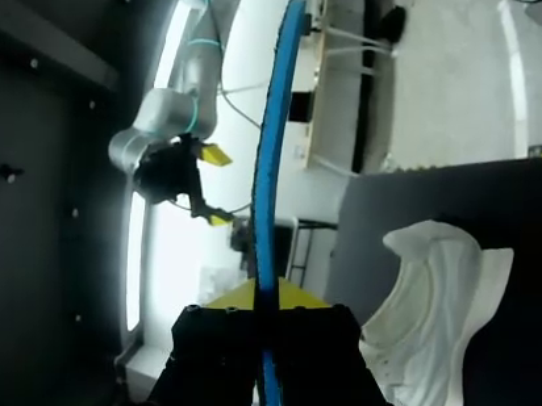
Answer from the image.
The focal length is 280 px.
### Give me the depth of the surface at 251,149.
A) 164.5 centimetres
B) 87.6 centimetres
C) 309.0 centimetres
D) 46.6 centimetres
C)

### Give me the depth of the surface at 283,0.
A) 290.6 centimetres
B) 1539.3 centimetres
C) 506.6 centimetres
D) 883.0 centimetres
A)

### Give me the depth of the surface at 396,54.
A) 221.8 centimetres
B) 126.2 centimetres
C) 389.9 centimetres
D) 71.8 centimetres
A)

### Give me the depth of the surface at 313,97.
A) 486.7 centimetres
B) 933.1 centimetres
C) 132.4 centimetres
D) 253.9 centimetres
D)

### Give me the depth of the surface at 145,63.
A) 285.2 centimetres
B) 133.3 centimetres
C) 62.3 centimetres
A)

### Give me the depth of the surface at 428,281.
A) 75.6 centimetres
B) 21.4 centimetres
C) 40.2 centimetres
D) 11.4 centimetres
B)

